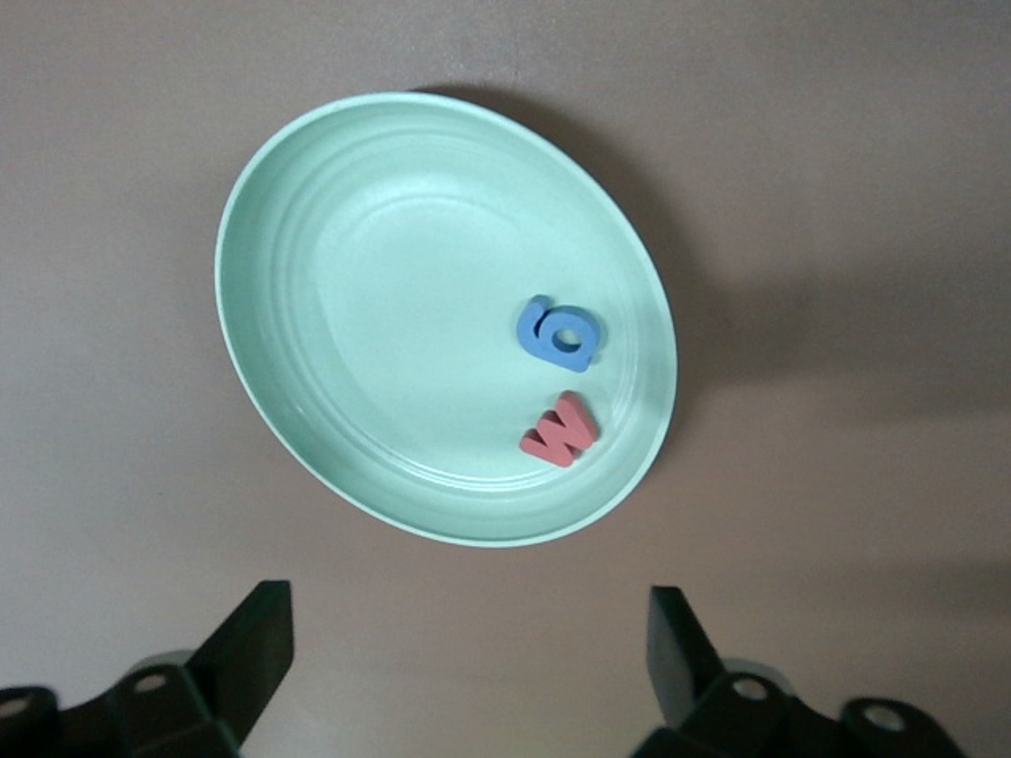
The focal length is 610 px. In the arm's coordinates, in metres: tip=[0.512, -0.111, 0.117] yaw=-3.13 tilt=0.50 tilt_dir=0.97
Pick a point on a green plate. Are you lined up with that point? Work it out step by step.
Green plate: pixel (395, 228)
Going straight down, the gripper lands at: (564, 411)
Error right in the picture ≈ -0.073 m
Error up in the picture ≈ 0.071 m
Picture right, in the arm's axes = (cos(yaw), sin(yaw)) = (cos(-3.13), sin(-3.13)) = (-1.000, -0.012)
Picture up, in the arm's axes = (-sin(yaw), cos(yaw)) = (0.012, -1.000)
Move = error right × picture right + error up × picture up = -0.073 × (-1.000, -0.012) + 0.071 × (0.012, -1.000) = (0.074, -0.070) m
Target = tip + move = (0.512, -0.111) + (0.074, -0.070) = (0.586, -0.181) m
Length of the move = √(0.074² + (-0.070)²) = 0.102 m
Lined up (within 0.02 m)? 0.102 ≥ 0.02, so no
